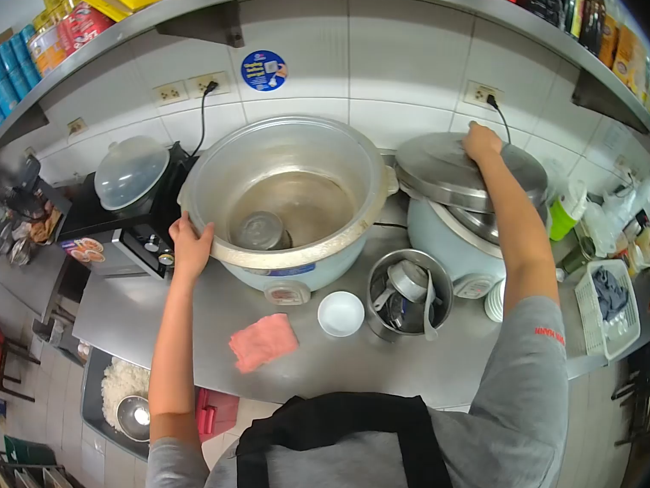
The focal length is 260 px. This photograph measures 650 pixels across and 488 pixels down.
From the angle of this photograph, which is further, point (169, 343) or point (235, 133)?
point (235, 133)

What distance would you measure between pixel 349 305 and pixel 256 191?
40.1 cm

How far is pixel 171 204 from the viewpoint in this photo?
1.849 ft

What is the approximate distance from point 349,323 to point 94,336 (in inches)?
34.13

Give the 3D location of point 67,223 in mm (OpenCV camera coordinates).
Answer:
(-1512, -138, 987)

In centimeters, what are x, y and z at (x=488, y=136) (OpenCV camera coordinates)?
(32.7, -21.2, 41.6)

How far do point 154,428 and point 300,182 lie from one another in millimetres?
678

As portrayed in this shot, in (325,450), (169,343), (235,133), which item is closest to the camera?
(325,450)

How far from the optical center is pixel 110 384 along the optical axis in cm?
60.9

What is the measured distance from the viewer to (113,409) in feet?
1.864

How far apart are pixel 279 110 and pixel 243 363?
668 millimetres

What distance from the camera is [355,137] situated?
1.908 ft

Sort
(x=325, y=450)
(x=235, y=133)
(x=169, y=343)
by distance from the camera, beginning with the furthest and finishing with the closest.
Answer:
(x=235, y=133) > (x=169, y=343) > (x=325, y=450)

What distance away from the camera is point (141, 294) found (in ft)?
2.236

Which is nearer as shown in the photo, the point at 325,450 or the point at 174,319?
the point at 325,450

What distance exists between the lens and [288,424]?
0.789ft

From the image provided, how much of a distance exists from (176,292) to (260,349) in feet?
0.928

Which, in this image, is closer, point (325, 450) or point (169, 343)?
point (325, 450)

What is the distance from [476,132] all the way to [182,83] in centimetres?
74.5

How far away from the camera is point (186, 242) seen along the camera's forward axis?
39.6 centimetres

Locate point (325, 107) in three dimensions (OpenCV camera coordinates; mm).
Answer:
(6, -371, 649)

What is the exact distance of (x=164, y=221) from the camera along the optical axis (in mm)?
551

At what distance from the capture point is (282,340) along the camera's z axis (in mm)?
575
